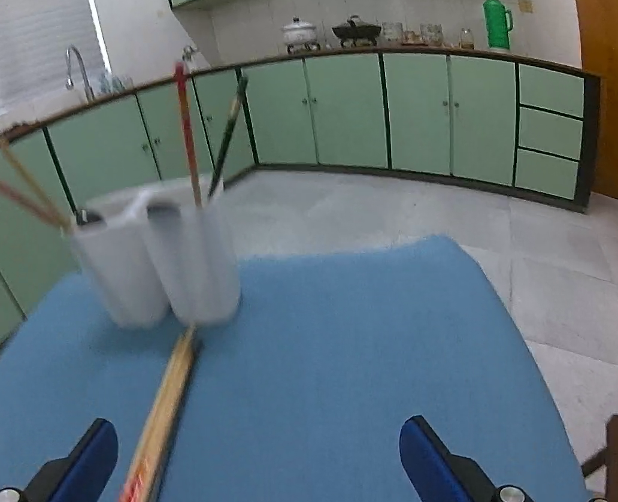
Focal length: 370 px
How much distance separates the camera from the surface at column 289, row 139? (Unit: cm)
232.6 cm.
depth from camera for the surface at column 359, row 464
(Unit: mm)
205 mm.
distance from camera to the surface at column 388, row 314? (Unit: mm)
332 mm.
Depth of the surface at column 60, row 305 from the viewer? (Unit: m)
0.407 m.
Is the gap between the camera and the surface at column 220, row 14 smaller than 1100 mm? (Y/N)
N.
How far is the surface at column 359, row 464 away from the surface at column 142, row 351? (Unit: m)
0.227 m.
